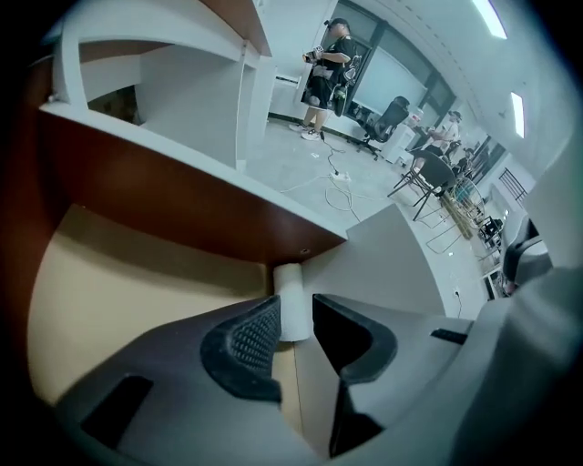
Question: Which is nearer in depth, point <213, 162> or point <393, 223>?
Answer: point <213, 162>

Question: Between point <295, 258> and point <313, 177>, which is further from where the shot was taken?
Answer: point <313, 177>

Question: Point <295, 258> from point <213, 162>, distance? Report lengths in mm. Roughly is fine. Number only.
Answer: 130

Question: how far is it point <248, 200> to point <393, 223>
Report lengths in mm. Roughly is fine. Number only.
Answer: 122

